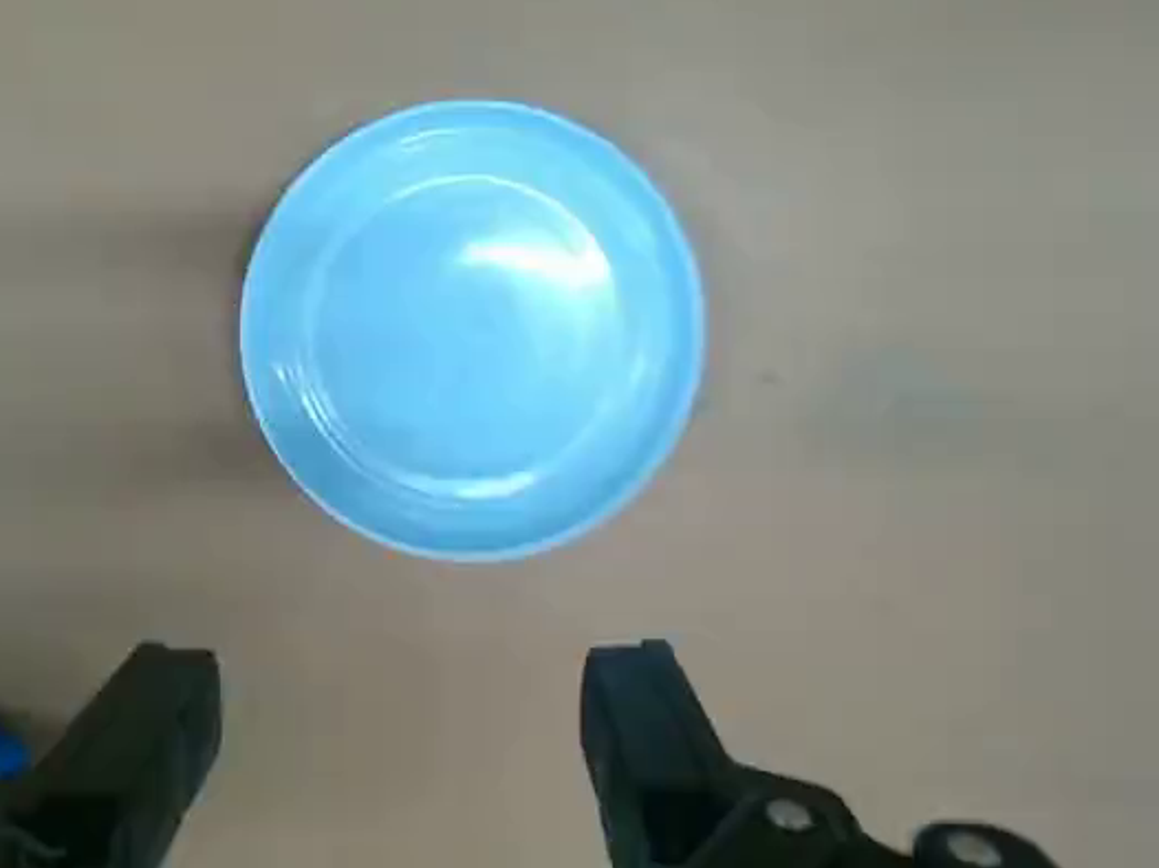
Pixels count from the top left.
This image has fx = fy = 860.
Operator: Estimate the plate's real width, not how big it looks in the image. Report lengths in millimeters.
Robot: approx. 198 millimeters
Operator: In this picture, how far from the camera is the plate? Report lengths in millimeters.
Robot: approx. 380 millimeters
